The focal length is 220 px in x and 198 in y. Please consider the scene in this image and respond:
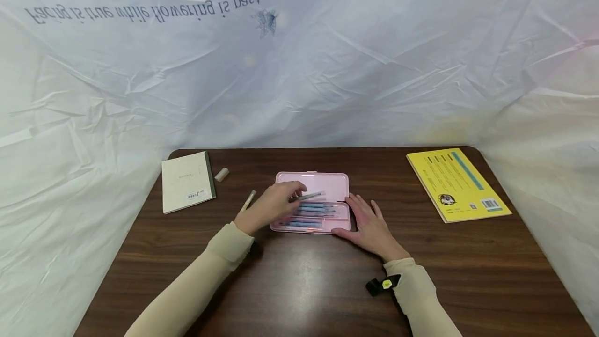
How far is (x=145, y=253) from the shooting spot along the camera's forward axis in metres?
0.533

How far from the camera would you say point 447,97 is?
1.620ft

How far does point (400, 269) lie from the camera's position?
16.57 inches

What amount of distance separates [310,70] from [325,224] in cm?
40.0

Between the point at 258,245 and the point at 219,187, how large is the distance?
233 millimetres

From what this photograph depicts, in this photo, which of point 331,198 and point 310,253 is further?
point 331,198

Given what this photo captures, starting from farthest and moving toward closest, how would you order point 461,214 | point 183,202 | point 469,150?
1. point 469,150
2. point 183,202
3. point 461,214

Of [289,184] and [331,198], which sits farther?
[331,198]

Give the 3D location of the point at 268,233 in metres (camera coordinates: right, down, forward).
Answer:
(-0.074, 0.185, 0.541)

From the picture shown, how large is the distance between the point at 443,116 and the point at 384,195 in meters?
0.265

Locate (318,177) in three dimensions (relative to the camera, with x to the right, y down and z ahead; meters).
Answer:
(0.055, 0.033, 0.589)

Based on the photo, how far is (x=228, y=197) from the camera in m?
0.624

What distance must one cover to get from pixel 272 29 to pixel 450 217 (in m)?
0.612

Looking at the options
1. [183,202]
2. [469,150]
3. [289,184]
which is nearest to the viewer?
[289,184]

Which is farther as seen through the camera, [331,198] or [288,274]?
[331,198]

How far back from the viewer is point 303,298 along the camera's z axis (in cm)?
46.1

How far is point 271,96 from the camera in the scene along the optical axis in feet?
1.822

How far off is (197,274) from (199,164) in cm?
41.3

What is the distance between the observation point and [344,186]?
0.583m

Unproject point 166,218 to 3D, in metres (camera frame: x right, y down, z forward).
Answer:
(-0.361, 0.158, 0.592)

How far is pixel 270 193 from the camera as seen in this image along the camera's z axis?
47.1 cm

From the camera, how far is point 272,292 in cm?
47.4

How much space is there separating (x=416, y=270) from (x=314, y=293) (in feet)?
0.700
